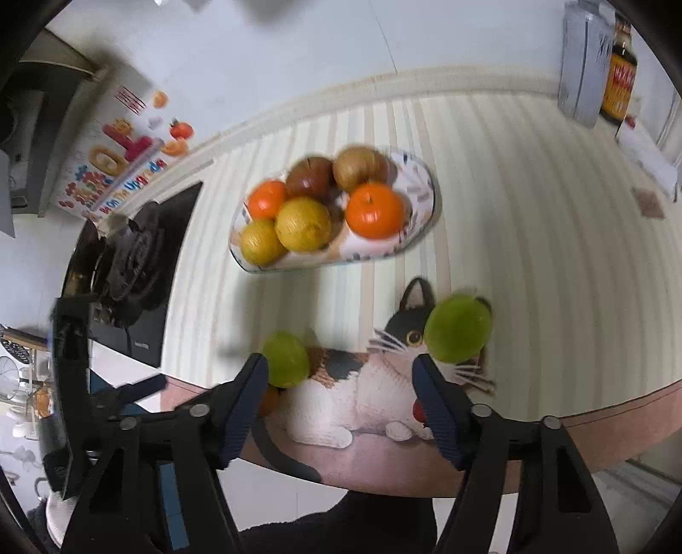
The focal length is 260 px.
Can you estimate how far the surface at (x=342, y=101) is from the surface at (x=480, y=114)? Looks like 232 mm.
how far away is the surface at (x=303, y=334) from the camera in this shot It's 295 mm away.
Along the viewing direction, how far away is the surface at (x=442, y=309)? Close to 208 mm.
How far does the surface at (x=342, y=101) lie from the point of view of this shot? Somewhere near 373 mm.
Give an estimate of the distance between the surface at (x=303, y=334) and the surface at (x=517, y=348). Approximately 229 mm.
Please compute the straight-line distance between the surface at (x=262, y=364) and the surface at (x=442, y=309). About 158 mm.
